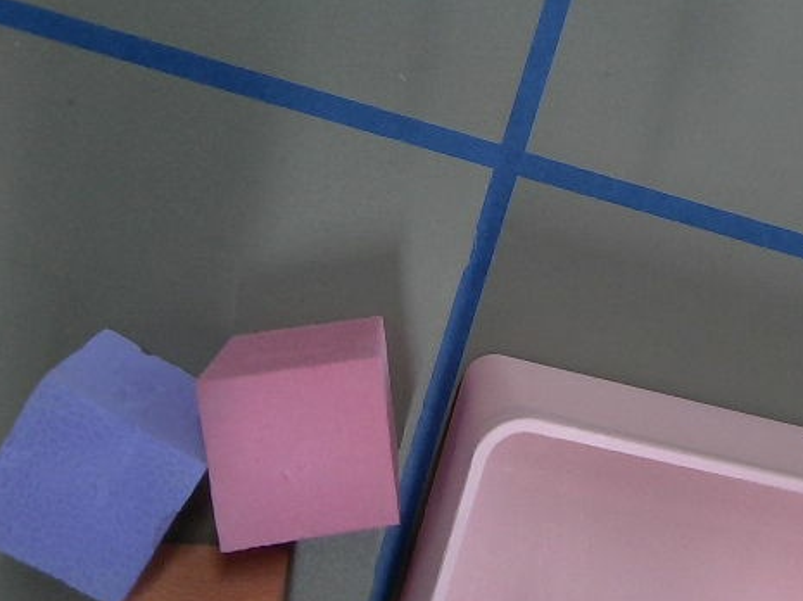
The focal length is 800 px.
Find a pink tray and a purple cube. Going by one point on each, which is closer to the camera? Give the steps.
Pink tray: at (605, 513), depth ~ 34.0 cm
Purple cube: at (82, 491), depth ~ 25.8 cm
Comparison: 25.8 < 34.0
Answer: purple cube
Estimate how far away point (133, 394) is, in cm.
27.7
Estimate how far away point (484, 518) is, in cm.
33.4
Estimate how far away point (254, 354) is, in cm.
28.4
